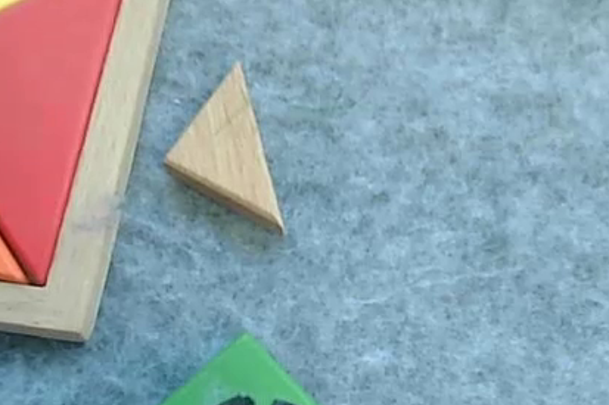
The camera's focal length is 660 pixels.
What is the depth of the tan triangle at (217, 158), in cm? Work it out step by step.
Real size ≈ 2.3 cm
Edges: (170, 171), (262, 147)
Size in the image = √((262 - 170)² + (171 - 147)²) = 95 px
Depth = focal length × real size / size in the image = 660 × 2.3 / 95 = 16.0 cm
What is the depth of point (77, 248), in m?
0.151
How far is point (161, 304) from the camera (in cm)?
15.7
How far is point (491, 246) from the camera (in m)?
0.167
